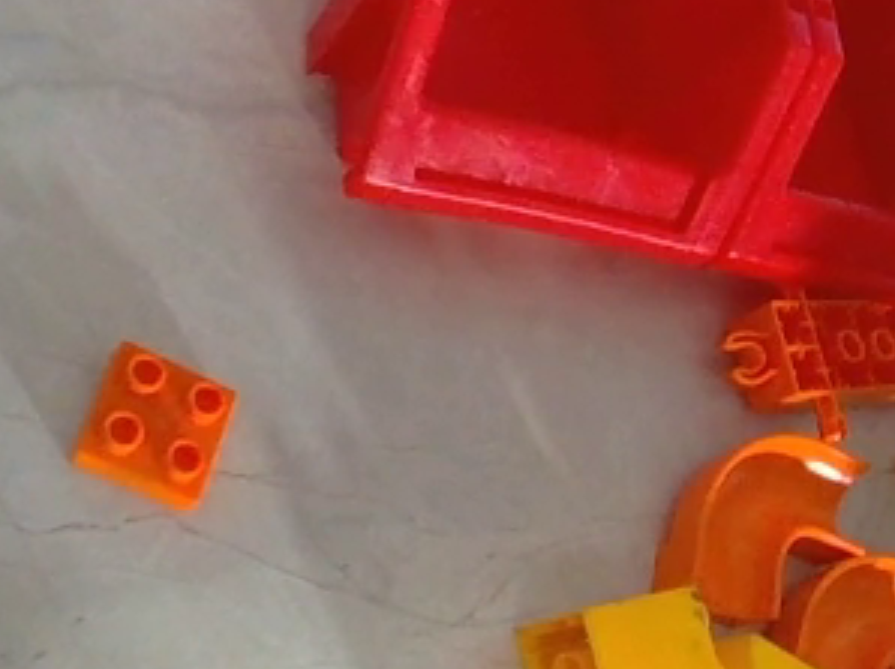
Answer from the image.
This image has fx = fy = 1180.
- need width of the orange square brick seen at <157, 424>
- 30 mm
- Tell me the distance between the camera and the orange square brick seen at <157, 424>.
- 281 mm
